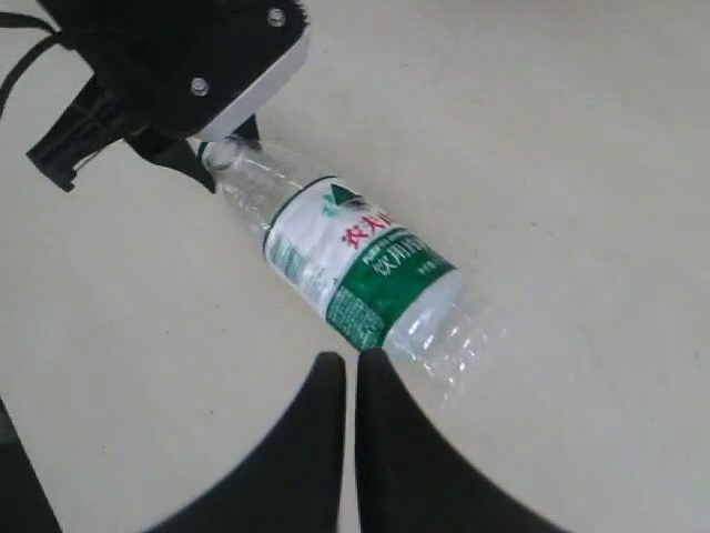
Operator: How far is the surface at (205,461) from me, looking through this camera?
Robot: 34.1 cm
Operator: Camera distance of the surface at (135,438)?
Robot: 36.2 cm
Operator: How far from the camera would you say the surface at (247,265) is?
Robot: 37.5 cm
